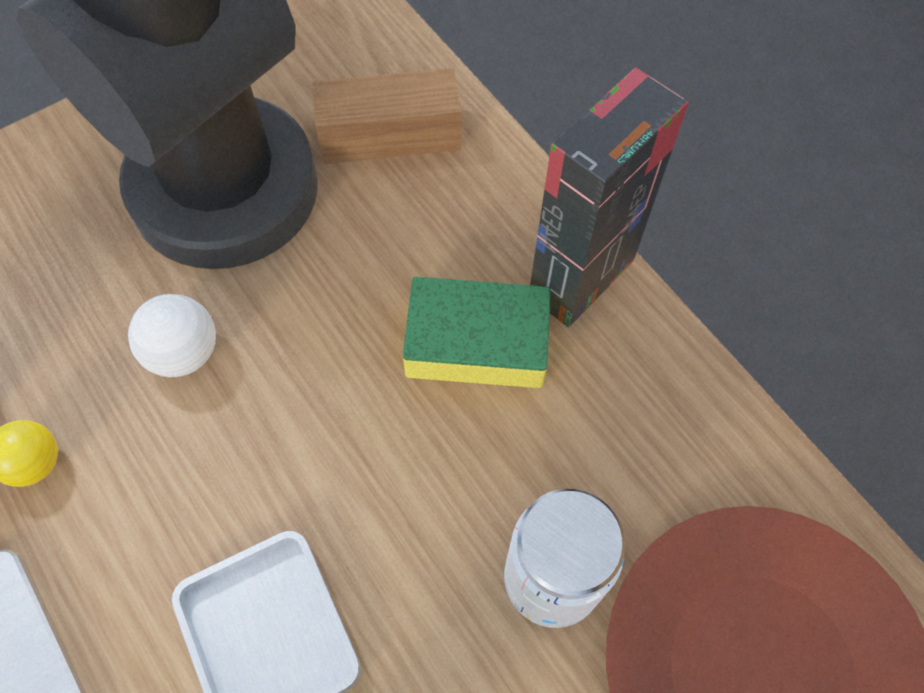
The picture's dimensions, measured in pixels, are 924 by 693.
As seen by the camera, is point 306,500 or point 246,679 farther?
point 306,500

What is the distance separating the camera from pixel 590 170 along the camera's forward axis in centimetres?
48.0

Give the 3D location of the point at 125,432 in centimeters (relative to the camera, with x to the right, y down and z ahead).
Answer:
(-23.0, 5.9, 59.9)

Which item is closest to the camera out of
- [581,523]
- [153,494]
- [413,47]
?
[581,523]

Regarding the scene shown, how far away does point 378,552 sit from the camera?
0.565 metres

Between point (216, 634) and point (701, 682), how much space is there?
29.6 centimetres

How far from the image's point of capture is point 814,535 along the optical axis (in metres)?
0.553

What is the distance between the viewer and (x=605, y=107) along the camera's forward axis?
0.499 metres

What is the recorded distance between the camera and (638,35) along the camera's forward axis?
5.576 feet

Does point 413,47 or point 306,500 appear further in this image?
point 413,47

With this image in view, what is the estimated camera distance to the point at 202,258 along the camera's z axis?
0.638m

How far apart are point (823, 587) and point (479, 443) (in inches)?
9.27

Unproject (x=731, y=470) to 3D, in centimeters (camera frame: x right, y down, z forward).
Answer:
(18.1, 8.4, 58.9)

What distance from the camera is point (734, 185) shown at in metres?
1.546

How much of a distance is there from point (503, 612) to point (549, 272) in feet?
0.736

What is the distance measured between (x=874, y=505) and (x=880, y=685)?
2.804ft

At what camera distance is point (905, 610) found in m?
0.532
